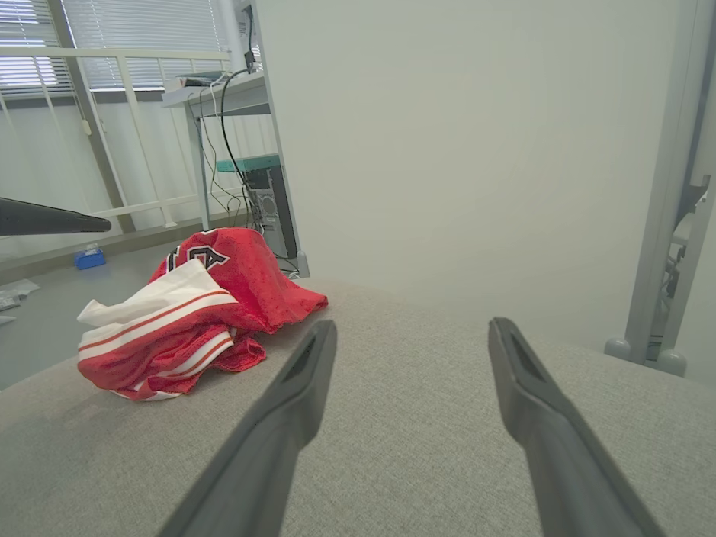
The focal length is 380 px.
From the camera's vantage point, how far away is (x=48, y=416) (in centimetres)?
36.8

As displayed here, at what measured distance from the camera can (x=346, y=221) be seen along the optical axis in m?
1.05

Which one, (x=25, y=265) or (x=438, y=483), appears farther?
(x=25, y=265)

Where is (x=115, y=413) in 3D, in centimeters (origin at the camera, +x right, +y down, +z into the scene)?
(-21.0, 12.7, 34.5)

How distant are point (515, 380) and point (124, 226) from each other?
10.182ft

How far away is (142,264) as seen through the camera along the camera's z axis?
232.0cm

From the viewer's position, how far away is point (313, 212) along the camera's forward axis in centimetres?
116.5

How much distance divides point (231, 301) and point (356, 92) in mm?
661

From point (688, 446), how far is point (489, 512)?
14.8 cm

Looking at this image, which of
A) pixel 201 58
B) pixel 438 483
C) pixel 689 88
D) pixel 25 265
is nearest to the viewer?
pixel 438 483

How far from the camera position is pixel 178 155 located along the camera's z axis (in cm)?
288.5

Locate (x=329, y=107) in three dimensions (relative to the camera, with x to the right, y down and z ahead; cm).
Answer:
(-6.5, -38.6, 95.7)

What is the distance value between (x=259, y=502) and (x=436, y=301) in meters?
0.83

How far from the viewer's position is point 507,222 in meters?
0.67

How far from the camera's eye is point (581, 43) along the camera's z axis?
0.50 metres

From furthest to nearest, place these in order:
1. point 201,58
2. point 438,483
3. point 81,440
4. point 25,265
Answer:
point 201,58 > point 25,265 > point 81,440 > point 438,483

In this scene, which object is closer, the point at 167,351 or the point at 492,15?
the point at 167,351

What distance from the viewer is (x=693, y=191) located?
44.7 centimetres

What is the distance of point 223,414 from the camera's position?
1.031 ft

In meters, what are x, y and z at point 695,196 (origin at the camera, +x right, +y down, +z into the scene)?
(0.445, -0.098, 0.447)

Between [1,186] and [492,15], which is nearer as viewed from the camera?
[492,15]

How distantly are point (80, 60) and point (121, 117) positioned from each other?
1.141ft

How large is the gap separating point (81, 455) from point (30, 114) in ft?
9.20
